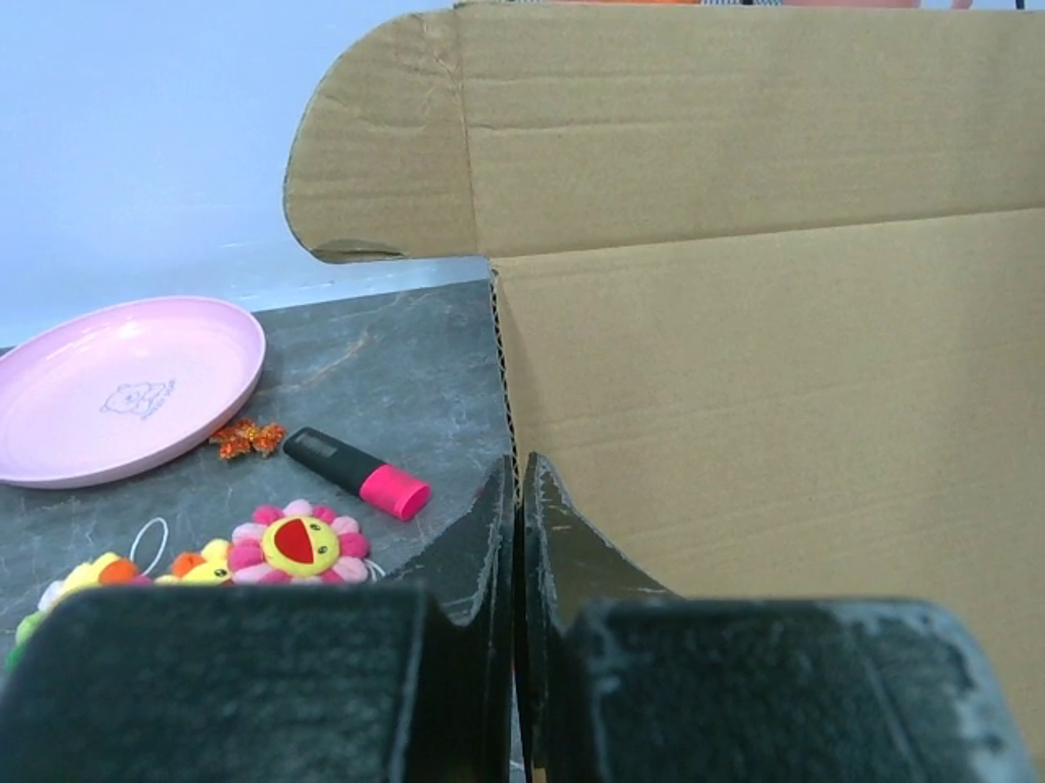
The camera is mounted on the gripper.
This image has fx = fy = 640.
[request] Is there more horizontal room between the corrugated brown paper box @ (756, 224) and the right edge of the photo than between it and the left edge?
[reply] No.
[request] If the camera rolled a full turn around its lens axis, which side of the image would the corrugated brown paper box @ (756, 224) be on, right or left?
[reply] Right.
